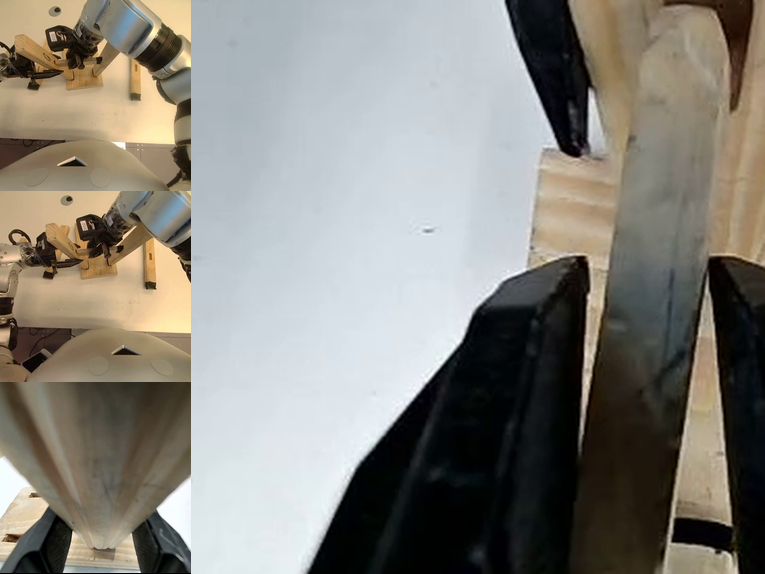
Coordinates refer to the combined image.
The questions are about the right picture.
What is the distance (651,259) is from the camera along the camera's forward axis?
86 millimetres

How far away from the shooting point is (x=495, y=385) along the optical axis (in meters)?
0.068

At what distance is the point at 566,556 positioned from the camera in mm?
77

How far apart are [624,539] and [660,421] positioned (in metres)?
0.015

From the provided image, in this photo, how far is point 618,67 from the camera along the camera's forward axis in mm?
112

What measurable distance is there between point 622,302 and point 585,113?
59 millimetres

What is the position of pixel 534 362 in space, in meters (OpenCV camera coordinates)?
(0.006, 0.008, 0.070)

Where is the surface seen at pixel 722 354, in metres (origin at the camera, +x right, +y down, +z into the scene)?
(0.034, 0.010, 0.084)

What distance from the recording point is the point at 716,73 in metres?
0.090

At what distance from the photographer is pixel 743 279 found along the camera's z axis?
84mm

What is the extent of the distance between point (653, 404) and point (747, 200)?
7.2 cm

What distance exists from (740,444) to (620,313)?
0.079 feet

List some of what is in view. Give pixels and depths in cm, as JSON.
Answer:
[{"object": "crossbar", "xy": [657, 259], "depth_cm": 8.5}]

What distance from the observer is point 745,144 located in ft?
0.389

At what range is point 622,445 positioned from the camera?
0.079 m
